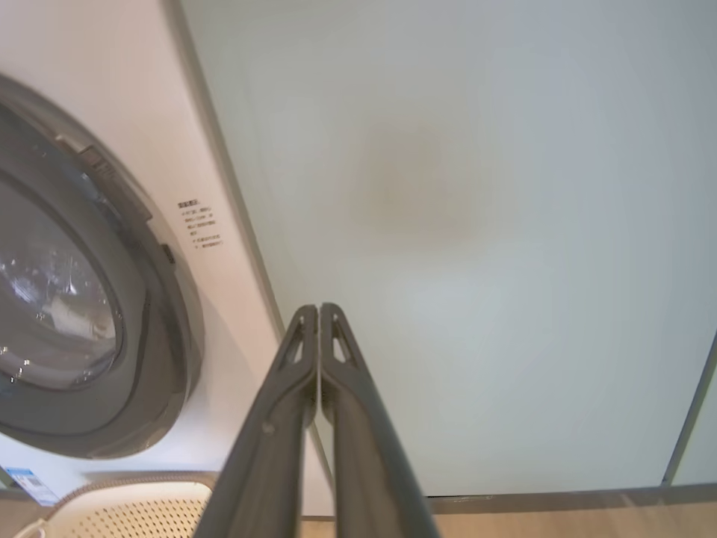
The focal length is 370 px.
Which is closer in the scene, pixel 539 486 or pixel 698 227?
pixel 698 227

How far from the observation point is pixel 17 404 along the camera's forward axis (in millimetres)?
436

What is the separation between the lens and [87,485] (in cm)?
50.4

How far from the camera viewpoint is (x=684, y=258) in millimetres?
329

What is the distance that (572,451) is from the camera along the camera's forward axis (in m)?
0.455

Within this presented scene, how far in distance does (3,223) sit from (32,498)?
26.15 inches

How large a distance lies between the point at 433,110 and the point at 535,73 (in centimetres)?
7.1

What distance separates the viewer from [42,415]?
0.437 metres

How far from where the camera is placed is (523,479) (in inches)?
19.05

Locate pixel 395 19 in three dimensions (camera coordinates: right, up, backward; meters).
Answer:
(0.025, 0.168, -0.246)

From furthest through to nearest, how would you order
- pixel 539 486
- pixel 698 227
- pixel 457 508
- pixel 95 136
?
pixel 457 508 → pixel 539 486 → pixel 698 227 → pixel 95 136

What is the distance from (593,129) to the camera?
28.0 centimetres

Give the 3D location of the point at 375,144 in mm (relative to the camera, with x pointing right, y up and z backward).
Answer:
(12, 96, -286)

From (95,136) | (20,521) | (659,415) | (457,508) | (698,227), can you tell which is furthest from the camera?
(20,521)

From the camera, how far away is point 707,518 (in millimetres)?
512

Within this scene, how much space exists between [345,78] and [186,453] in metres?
0.509

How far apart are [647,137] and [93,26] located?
41.7 cm

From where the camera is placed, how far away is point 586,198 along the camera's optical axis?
305mm

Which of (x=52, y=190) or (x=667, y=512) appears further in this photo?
(x=667, y=512)

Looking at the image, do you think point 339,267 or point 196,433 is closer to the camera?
point 339,267

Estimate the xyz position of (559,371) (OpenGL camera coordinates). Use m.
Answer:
(0.205, -0.106, -0.394)

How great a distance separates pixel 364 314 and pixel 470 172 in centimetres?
16.1

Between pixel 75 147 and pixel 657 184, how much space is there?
1.518 ft
